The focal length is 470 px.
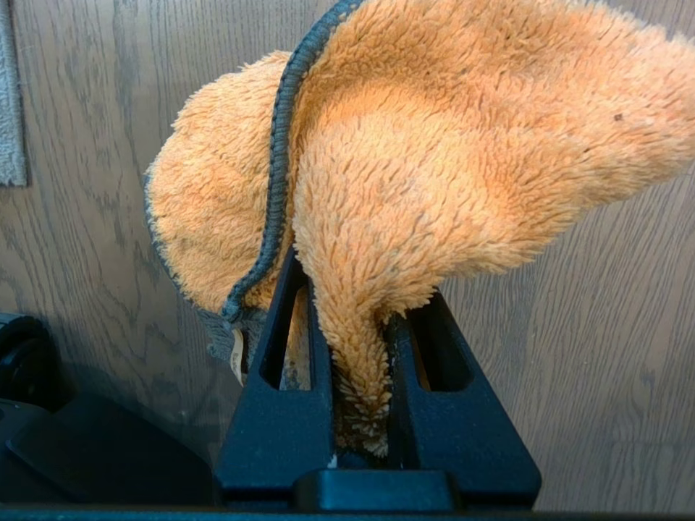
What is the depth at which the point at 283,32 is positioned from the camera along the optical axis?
1.363ft

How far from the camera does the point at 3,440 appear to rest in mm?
302

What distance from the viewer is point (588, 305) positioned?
0.519 metres

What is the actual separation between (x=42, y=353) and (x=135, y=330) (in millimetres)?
100

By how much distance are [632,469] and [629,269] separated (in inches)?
10.53

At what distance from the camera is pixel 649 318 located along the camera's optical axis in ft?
1.719

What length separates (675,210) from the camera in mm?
483

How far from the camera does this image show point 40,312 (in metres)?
0.495

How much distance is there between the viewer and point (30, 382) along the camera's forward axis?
1.490ft

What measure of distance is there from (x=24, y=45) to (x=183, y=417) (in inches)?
16.71

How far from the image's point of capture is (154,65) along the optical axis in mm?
421

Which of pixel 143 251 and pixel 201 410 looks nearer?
pixel 143 251

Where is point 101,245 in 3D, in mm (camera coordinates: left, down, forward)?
(261, -16, 473)

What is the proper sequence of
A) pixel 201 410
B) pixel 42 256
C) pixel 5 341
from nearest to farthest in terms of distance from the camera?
pixel 5 341
pixel 42 256
pixel 201 410

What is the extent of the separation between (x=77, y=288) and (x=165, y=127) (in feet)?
0.674

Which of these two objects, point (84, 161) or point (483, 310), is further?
point (483, 310)

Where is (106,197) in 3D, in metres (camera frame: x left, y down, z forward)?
(0.247, -0.064, 0.458)

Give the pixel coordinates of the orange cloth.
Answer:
(426, 145)
